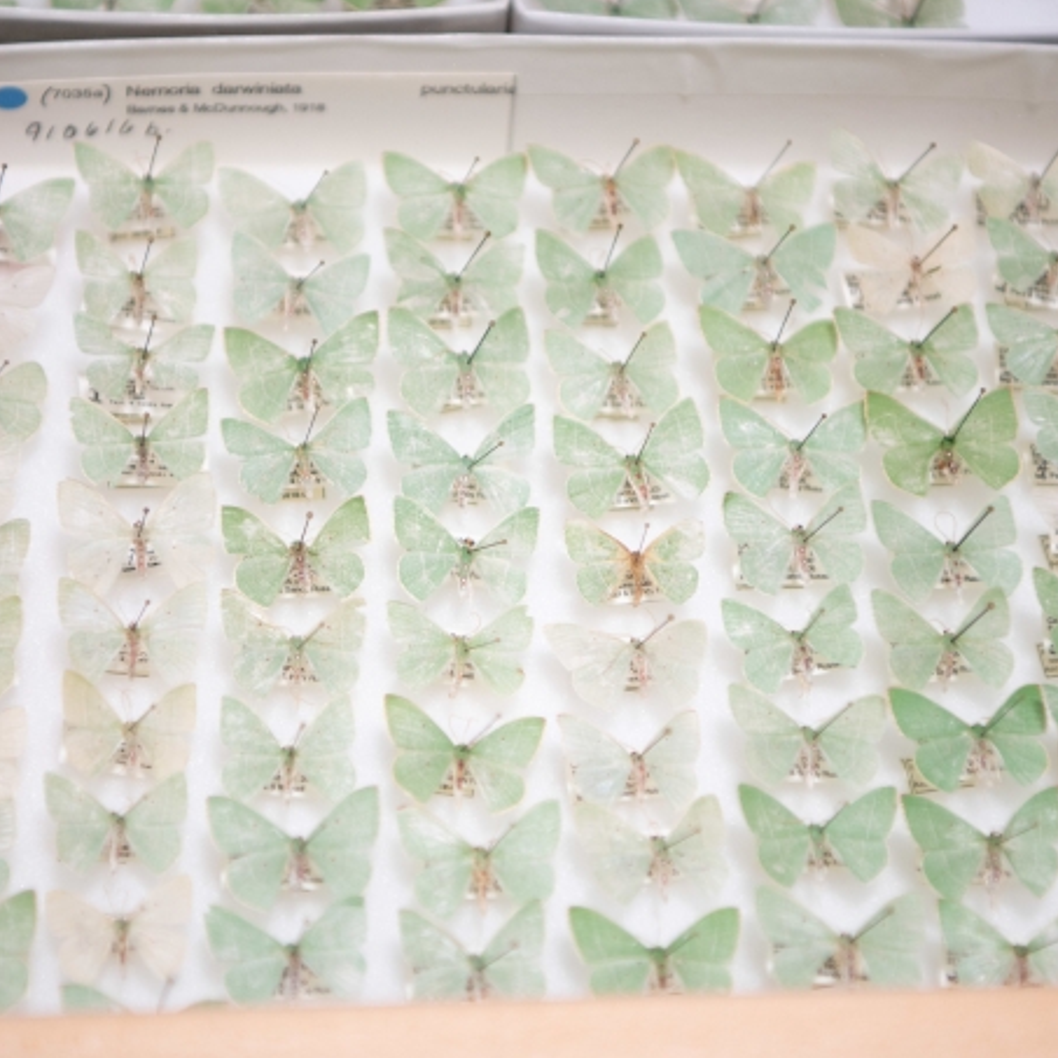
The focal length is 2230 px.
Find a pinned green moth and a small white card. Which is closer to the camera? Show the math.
Pinned green moth: at (657, 963), depth ~ 36.7 cm
Small white card: at (244, 115), depth ~ 42.1 cm
Compare the depths: 36.7 < 42.1
Answer: pinned green moth
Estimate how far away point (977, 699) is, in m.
0.391
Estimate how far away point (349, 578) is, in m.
0.394
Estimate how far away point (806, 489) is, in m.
0.407
